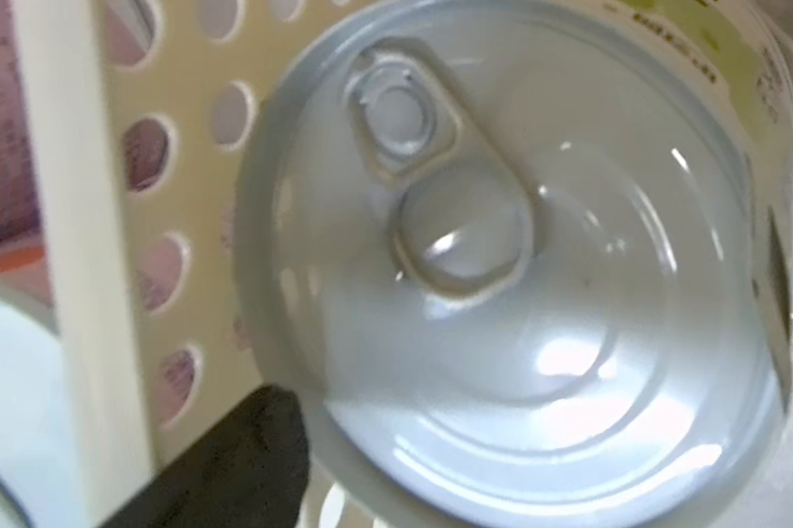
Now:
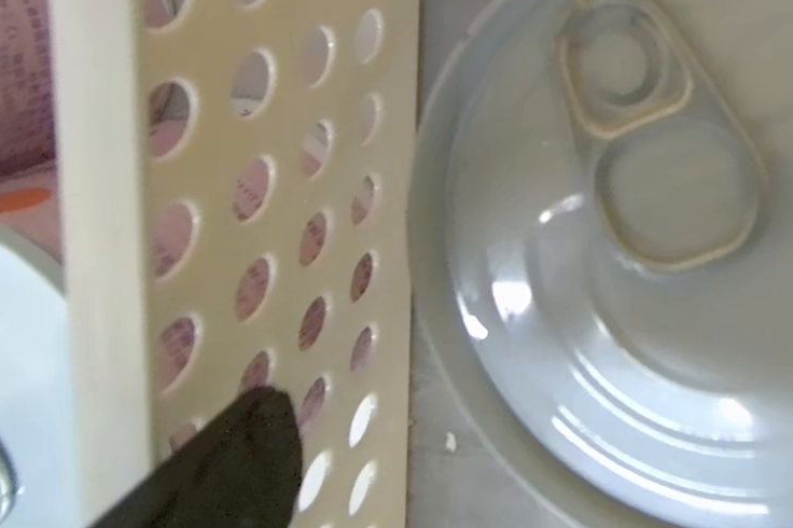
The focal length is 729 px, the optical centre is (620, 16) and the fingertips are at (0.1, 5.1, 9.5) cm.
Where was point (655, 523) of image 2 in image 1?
out of view
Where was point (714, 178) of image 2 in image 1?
[490, 213]
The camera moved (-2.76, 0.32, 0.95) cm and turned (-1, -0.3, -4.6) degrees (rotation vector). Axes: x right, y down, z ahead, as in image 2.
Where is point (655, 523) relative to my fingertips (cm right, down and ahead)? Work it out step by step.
In image 1: out of view, so can't triangulate
Depth by eye: about 8.9 cm
Right of the camera: about 0.4 cm
Down from the camera: about 5.8 cm
From the fingertips = (right, down, depth) - fingertips = (0.4, 5.8, 8.9) - (0.1, 5.1, 9.5) = (0.3, 0.7, -0.6) cm
Between the fingers? yes
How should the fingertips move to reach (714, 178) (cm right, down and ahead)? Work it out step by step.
In image 1: (490, 213)
Lens distortion: small
With the camera's turn undone = (490, 213) rotated by (1, 0.3, 4.6) degrees = (480, 188)
Shift in x = 480 - 714 = -234 px
Pixels from centre = 480 - 620 = -140 px
Depth = (focal length * move right - pixels from centre * move ahead) / shift = (729 * (-2.76) - (-140) * 0.95) / (-234) = (-2012.04 - (-133)) / (-234) = -1879.04 / (-234) = 8.0 cm
Right of the camera = (x - centre x) * depth / focal length = (714 - 620) * 8.0 / 729 = 1.0 cm
Down from the camera = (y - centre y) * depth / focal length = (178 - 16) * 8.0 / 729 = 1.8 cm
From the fingertips = (right, down, depth) - fingertips = (1.0, 1.8, 8.0) - (0.1, 5.1, 9.5) = (0.9, -3.3, -1.5) cm
Between the fingers? no
